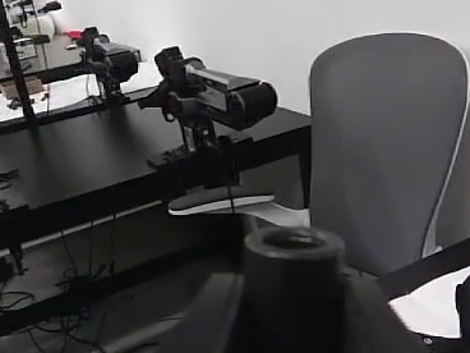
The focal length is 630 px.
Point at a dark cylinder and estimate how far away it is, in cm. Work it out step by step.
Pixel: (293, 288)
Opposite edges: (245, 335), (342, 336)
Span in pixels = √((342 − 245)² + (336 − 335)²) = 97 px
Physical span ≈ 1.6 cm
Distance from the camera = focal length × physical span / span in pixels = 630 × 1.6 / 97 = 10.4 cm
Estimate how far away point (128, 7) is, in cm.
278.8
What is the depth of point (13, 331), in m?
2.20
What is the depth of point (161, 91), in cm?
156.6
